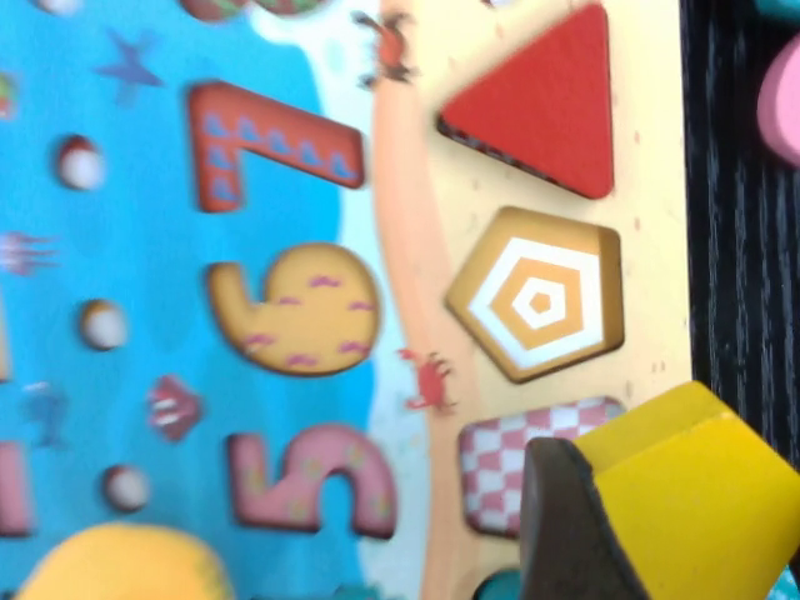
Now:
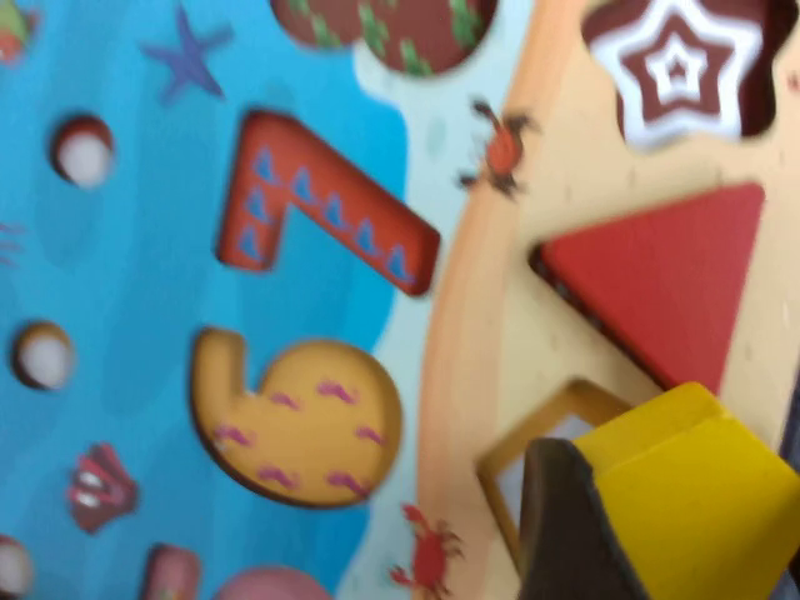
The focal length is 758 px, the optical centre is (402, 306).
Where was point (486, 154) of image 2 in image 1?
[377, 54]
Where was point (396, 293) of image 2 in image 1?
[342, 190]
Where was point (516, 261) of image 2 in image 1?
[428, 132]
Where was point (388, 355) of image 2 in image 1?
[350, 240]
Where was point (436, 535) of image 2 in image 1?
[430, 364]
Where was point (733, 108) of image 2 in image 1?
out of view
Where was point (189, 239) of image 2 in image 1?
[176, 201]
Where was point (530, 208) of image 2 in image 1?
[425, 85]
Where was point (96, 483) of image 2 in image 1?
[171, 405]
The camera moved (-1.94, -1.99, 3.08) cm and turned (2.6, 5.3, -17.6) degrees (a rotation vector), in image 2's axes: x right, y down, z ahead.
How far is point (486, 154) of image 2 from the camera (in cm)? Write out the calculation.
In image 1: (377, 54)
Lens distortion: small
With the camera's turn undone = (377, 54) rotated by (-2.6, -5.3, 17.6) degrees = (380, 84)
Disparity in x = 380 - 486 = -106 px
Pixels from centre = 380 - 402 = -22 px
Depth = (focal length × move right - pixels from centre × move ahead) / disparity = (758 × (-1.94) - (-22) × 3.08) / (-106) = (-1470.52 - (-67.76)) / (-106) = -1402.76 / (-106) = 13.2 cm
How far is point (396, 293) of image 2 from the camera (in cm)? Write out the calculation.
In image 1: (342, 190)
Lens distortion: small
With the camera's turn undone = (342, 190) rotated by (-2.6, -5.3, 17.6) degrees = (305, 200)
Disparity in y = 200 - 293 = -93 px
Pixels from centre = 200 - 306 = -106 px
Depth = (focal length × move down - pixels from centre × move ahead) / disparity = (758 × (-1.99) - (-106) × 3.08) / (-93) = (-1508.42 - (-326.48)) / (-93) = -1181.94 / (-93) = 12.7 cm
